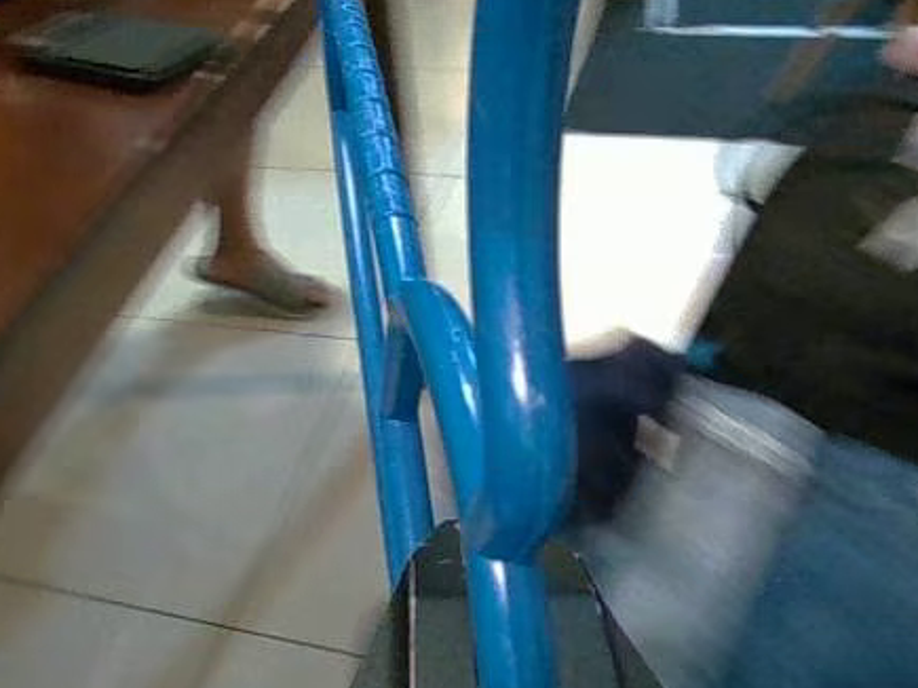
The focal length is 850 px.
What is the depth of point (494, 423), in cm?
6.3
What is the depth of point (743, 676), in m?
0.184
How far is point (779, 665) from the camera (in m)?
0.185
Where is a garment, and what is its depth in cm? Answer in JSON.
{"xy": [684, 549], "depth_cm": 21.5}
